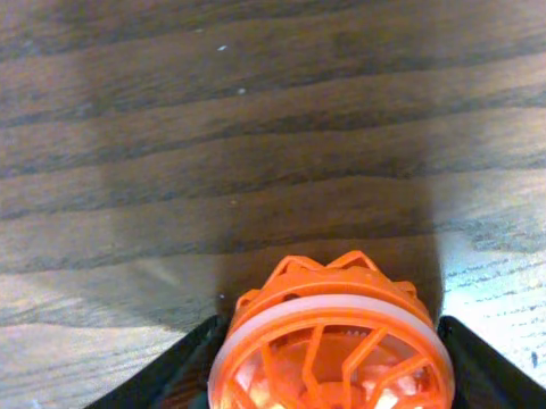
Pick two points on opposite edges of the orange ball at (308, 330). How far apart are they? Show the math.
Real size ≈ 4.1 cm
Opposite edges: (230, 330), (435, 330)
Size in pixels = 435 - 230 = 205 px
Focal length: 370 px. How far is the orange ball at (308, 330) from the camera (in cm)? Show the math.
Depth = focal length * real size / size in pixels = 370 * 4.1 / 205 = 7.4 cm
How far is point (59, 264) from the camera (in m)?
0.090
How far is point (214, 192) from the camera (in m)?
0.084
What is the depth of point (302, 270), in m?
0.081
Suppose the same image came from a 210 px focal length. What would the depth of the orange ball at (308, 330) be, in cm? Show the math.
Depth = focal length * real size / size in pixels = 210 * 4.1 / 205 = 4.2 cm
